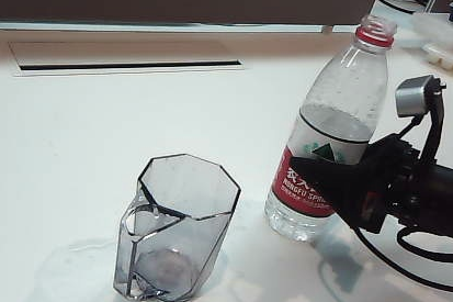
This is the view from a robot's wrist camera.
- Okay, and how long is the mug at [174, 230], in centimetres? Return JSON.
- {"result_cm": 12.2}
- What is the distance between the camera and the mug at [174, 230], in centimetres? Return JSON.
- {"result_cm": 35.3}
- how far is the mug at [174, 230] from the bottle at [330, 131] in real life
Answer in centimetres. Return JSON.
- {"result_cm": 17.1}
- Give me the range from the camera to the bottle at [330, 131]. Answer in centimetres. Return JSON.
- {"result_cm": 43.2}
